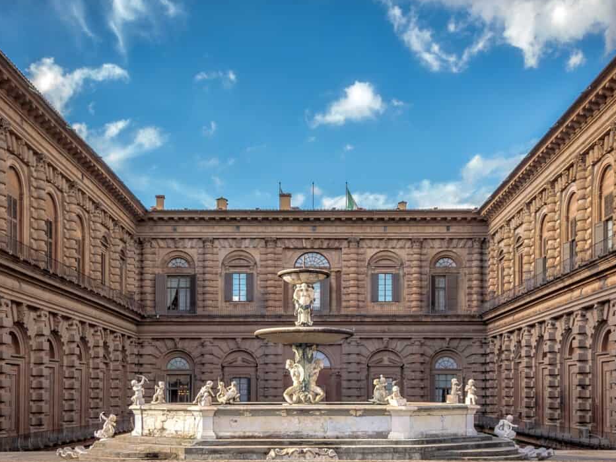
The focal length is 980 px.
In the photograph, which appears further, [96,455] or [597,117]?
[597,117]

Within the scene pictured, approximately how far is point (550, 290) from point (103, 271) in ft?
72.8

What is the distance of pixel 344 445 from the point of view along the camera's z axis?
24467mm

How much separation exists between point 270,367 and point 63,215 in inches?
709

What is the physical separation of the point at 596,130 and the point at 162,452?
841 inches

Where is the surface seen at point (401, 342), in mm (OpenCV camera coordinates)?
(5396, 6450, 56765)

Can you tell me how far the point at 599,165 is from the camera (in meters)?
37.0

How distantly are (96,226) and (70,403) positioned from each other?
31.2 ft

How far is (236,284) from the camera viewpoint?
57673mm

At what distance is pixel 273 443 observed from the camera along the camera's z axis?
2437cm

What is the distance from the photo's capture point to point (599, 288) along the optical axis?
1390 inches

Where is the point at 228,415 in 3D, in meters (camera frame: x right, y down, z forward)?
(-2.03, 4.68, 24.83)

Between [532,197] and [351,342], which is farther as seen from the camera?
[351,342]

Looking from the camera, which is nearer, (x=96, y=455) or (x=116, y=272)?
(x=96, y=455)

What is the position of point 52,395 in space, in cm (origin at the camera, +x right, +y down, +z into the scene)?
(-1057, 678, 4047)

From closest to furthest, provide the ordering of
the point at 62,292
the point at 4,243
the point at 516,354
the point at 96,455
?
the point at 96,455 < the point at 4,243 < the point at 62,292 < the point at 516,354

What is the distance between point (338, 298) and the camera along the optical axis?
57.6 meters

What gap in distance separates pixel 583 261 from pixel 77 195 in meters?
22.4

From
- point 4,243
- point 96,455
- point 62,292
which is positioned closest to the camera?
point 96,455

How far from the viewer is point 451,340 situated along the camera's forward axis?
56.8 m

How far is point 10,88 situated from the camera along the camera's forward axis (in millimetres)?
34600

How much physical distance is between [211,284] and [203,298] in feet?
3.17

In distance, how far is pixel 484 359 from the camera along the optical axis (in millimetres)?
56454
